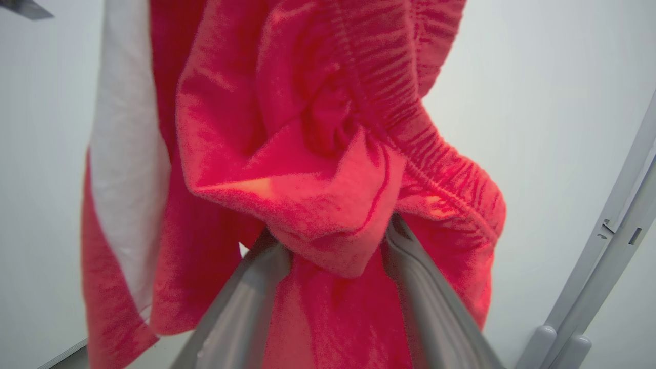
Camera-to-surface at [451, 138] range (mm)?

Depth: 529mm.

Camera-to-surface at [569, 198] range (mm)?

Depth: 474mm.

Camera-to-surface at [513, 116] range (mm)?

Depth: 473mm.

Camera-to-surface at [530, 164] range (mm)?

Depth: 485mm.

